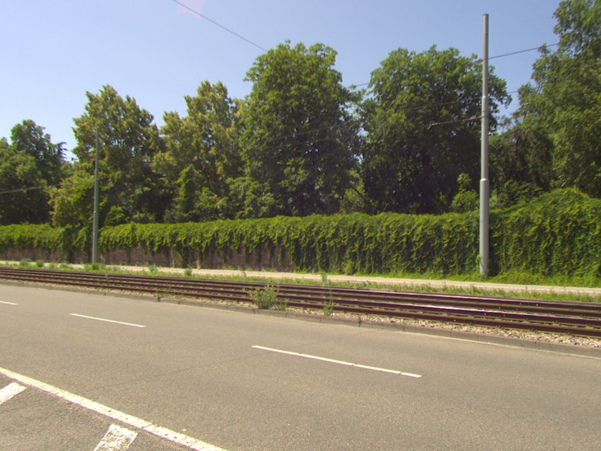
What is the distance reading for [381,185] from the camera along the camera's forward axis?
31.3 meters

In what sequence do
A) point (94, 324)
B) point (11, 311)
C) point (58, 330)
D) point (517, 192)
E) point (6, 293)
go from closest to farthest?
point (58, 330)
point (94, 324)
point (11, 311)
point (6, 293)
point (517, 192)

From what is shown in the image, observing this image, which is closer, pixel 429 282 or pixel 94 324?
pixel 94 324

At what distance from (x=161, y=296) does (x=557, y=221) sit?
14371 millimetres

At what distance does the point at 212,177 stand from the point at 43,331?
3916cm

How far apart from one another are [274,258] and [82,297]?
13.8 meters

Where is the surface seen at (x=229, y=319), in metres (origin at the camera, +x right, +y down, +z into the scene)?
(-1.53, 1.98, 11.59)

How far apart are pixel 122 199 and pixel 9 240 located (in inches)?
671

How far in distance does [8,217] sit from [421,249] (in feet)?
197

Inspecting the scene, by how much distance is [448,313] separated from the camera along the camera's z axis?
12529 millimetres

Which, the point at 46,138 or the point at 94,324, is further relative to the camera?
the point at 46,138

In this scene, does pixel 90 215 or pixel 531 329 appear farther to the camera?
pixel 90 215

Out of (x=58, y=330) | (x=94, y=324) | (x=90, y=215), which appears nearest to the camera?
(x=58, y=330)

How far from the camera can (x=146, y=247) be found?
37945 mm

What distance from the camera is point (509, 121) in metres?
41.3

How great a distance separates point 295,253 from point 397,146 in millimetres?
9013

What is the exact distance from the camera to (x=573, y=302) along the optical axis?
14.2m

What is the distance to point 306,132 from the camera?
1284 inches

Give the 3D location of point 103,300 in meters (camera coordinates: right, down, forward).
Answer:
(-5.81, 2.16, 15.73)

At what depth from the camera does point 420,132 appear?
100 ft

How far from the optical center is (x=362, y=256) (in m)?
25.3

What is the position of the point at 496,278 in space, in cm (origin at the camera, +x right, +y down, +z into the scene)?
(755, 199, 2024)

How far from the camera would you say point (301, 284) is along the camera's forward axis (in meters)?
21.2
